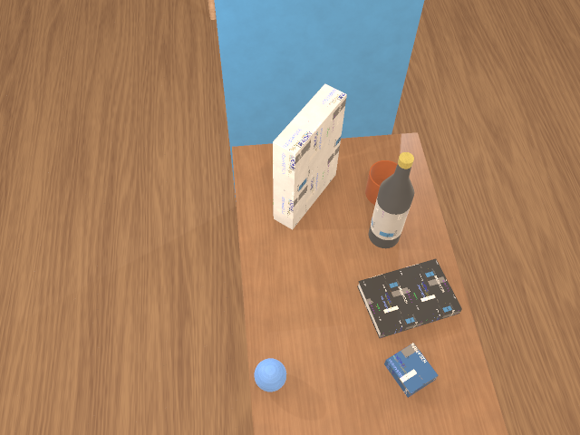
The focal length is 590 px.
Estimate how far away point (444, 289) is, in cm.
133.2
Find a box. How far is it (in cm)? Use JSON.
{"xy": [410, 370], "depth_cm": 122.4}
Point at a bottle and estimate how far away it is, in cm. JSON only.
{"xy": [392, 205], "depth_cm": 126.3}
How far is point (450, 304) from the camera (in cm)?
131.2
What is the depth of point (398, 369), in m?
1.23
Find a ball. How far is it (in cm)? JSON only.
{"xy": [270, 374], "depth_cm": 117.9}
